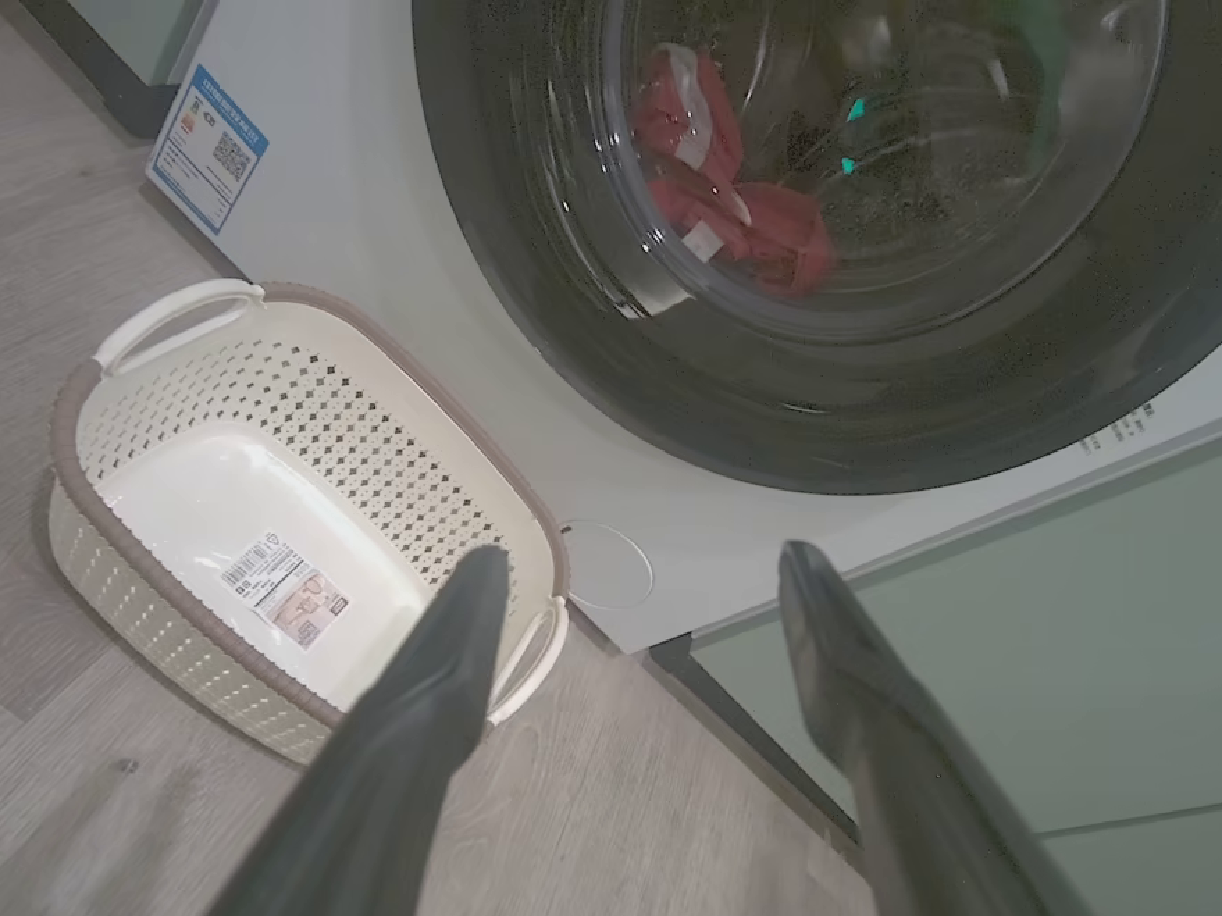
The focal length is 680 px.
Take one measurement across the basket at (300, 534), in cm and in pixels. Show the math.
Physical size ≈ 26.6 cm
Edges: (164, 673), (441, 392)
Apparent size = sqrt((441 - 164)^2 + (673 - 392)^2) = 395 px
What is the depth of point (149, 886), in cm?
40.2
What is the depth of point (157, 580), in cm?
34.0
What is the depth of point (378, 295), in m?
0.561
